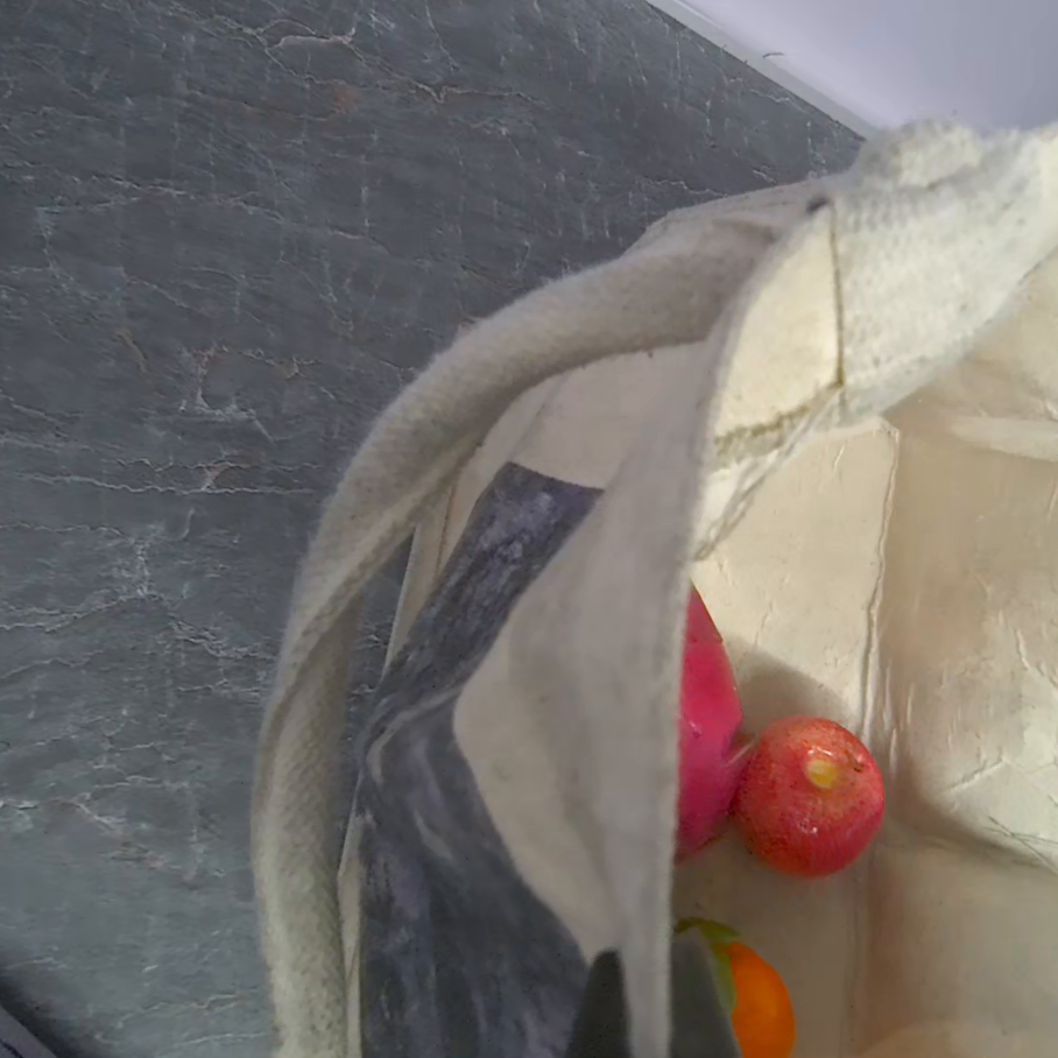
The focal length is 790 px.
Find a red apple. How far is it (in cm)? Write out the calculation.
Position in the image: (810, 797)
Edges: (742, 778), (881, 817)
Size in pixels = √((881 − 742)² + (817 − 778)²) = 144 px
Physical size ≈ 5.9 cm
Distance = focal length × physical size / size in pixels = 790 × 5.9 / 144 = 32.4 cm
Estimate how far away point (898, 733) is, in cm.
35.7
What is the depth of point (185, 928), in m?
0.282
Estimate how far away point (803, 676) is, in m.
0.376
